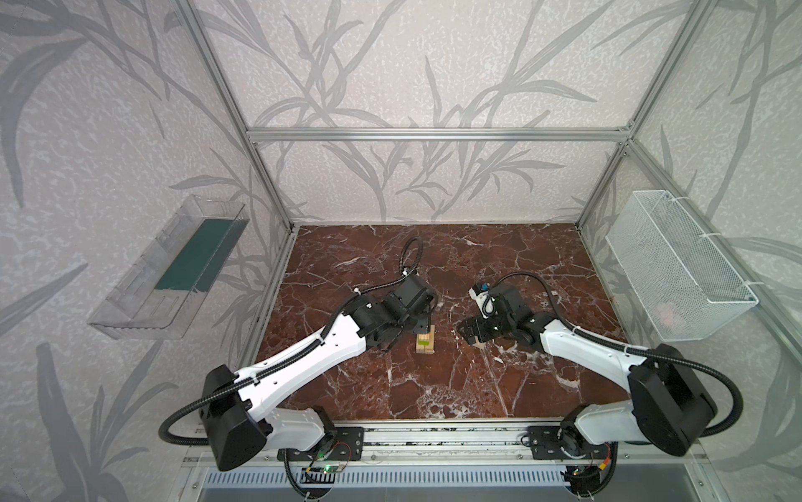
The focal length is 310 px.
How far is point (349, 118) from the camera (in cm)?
95.0
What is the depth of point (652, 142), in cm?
90.8
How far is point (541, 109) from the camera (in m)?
0.936
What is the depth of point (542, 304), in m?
1.010
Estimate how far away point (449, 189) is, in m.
1.166
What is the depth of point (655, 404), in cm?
42.4
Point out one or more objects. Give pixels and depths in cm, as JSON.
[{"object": "plain wooden block", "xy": [420, 349], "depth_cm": 88.4}, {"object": "white wire mesh basket", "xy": [684, 285], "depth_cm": 64.8}]
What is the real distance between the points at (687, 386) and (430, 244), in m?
0.846
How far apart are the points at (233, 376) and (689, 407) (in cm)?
64.3
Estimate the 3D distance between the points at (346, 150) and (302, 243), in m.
0.400
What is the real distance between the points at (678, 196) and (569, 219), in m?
0.492
